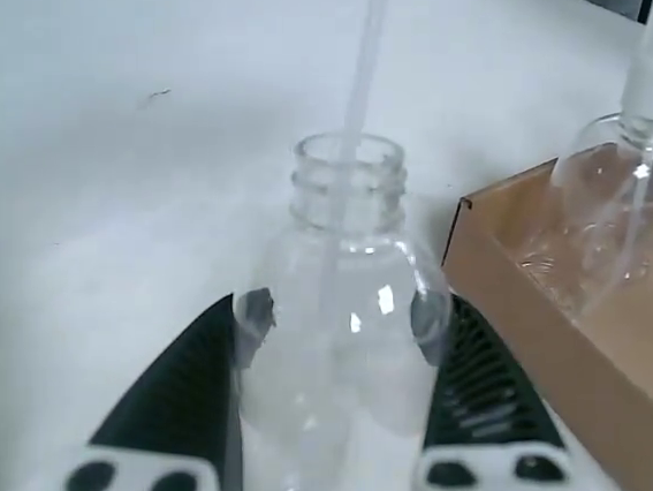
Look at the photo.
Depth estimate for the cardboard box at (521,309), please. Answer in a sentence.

The image puts the cardboard box at (521,309) at a depth of 0.192 m.

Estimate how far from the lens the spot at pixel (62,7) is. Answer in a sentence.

The spot at pixel (62,7) appears at a camera distance of 0.387 m.

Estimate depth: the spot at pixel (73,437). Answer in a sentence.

Seen from the camera, the spot at pixel (73,437) lies at a depth of 0.195 m.

